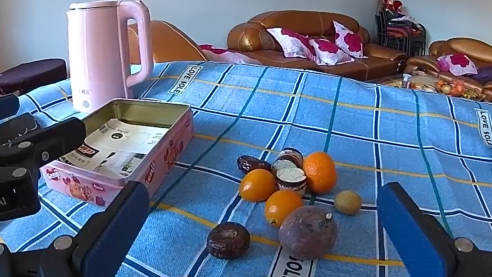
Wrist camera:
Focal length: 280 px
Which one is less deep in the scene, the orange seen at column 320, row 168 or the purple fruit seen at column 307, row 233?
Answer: Pretty sure it's the purple fruit.
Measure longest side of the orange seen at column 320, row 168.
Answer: It's about 4.7 cm long.
